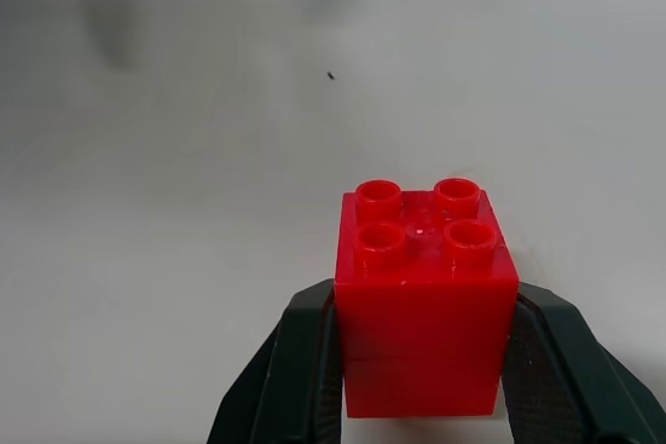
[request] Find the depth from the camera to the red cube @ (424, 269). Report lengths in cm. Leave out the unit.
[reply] 7.9
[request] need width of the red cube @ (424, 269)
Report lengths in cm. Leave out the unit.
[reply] 2.9
